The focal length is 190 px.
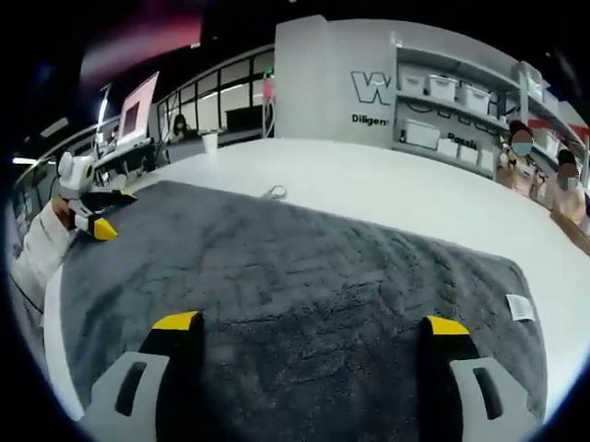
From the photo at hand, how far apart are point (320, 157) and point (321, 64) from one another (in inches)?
98.71

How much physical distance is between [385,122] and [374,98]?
0.355m

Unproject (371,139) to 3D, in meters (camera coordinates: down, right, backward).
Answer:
(-1.187, 0.879, -2.274)

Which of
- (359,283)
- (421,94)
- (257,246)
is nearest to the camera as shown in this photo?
(359,283)

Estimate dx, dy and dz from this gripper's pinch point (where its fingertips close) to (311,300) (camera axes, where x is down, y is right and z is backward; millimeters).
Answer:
(-6, -7, 0)

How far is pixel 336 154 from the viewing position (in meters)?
0.599

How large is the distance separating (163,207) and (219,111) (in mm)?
4592

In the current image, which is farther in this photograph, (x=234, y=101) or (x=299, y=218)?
(x=234, y=101)

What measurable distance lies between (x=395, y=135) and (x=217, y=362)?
254.9cm

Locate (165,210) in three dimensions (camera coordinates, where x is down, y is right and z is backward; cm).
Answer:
(-3.0, -22.1, -25.0)

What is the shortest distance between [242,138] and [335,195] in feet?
8.801

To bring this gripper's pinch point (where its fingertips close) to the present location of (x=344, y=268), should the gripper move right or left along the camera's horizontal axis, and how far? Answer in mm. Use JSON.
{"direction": "right", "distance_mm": 20}

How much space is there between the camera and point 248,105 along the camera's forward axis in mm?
3229

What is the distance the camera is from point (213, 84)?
325.2 centimetres

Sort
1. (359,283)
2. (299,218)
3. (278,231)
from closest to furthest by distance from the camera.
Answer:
(359,283) < (278,231) < (299,218)

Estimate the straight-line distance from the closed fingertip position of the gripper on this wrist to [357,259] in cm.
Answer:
5.7

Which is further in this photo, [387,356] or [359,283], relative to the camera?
[359,283]

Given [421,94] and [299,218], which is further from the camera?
[421,94]

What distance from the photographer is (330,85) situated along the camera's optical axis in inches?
82.63

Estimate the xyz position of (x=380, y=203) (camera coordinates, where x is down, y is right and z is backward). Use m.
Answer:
(-0.039, 0.110, -0.271)

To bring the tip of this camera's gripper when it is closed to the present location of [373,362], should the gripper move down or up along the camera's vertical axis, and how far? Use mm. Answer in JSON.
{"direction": "down", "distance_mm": 20}

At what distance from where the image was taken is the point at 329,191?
302 millimetres

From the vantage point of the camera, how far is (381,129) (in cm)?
214.5

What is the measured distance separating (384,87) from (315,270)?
2.677m

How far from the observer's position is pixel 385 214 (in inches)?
9.50

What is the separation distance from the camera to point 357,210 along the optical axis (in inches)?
9.78

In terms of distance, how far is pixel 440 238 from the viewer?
0.631 ft
